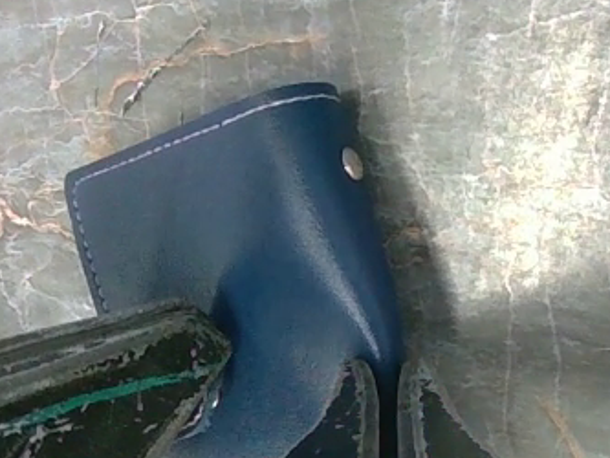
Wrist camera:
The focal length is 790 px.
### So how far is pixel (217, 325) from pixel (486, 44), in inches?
I'd say 3.0 in.

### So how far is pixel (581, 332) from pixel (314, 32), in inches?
I'd say 3.0 in.

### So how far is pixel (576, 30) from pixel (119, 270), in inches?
I'd say 4.2 in.

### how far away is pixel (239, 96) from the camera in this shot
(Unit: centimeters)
It's 17.3 cm away.

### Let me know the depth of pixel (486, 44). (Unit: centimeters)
Somewhere near 13.8 cm.

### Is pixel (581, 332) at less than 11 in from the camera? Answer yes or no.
yes

